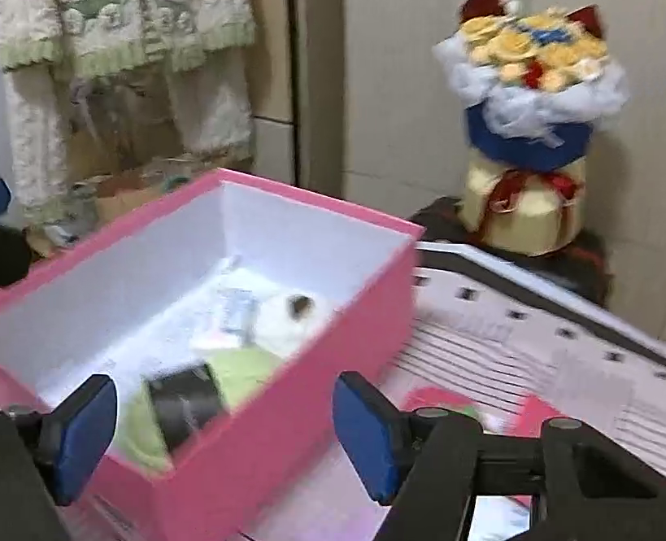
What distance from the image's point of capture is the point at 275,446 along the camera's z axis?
0.349m

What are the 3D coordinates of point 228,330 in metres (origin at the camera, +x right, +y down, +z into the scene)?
(-0.086, 0.050, 0.498)

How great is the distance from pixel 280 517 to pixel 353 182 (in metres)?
0.950

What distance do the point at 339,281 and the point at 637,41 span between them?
27.89 inches

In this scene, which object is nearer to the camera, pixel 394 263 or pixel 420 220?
pixel 394 263

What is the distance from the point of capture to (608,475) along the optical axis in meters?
0.081

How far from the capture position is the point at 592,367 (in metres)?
0.507

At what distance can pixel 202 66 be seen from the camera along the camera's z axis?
4.231 ft

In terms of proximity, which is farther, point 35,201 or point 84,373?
point 35,201

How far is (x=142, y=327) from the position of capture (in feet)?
1.682

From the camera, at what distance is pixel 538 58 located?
0.733 m

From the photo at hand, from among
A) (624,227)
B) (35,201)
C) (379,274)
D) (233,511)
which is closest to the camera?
(233,511)

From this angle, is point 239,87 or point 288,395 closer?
point 288,395

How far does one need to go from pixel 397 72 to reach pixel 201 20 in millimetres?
430

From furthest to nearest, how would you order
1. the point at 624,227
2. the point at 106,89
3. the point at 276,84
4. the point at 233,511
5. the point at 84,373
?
the point at 106,89, the point at 276,84, the point at 624,227, the point at 84,373, the point at 233,511

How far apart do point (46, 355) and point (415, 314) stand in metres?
0.323

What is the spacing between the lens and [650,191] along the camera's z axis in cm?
95.3

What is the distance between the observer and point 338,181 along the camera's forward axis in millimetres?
1471

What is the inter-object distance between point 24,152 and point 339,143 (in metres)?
0.726

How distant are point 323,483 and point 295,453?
0.113 ft

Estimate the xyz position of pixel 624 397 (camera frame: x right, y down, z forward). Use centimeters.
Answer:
(25.5, 10.8, 47.2)

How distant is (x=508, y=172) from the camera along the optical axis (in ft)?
2.825

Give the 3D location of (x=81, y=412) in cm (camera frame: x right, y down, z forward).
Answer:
(-5.0, 2.9, 11.3)
